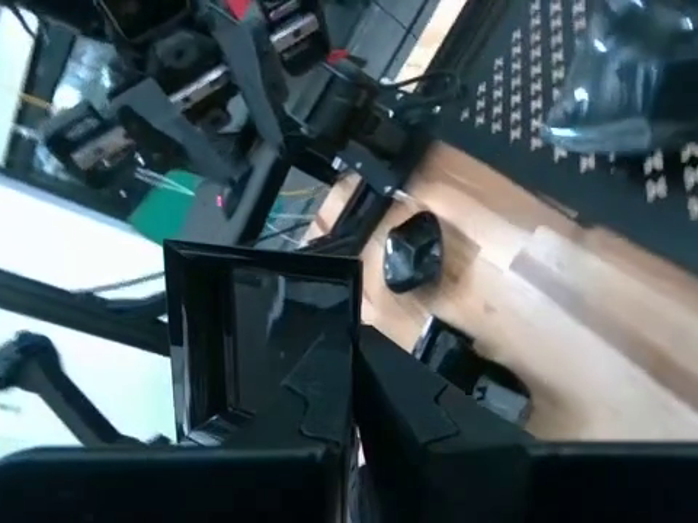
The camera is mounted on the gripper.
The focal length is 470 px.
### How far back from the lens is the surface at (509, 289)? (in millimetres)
403

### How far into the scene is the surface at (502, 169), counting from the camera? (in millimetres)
235

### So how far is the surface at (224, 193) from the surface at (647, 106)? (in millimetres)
909

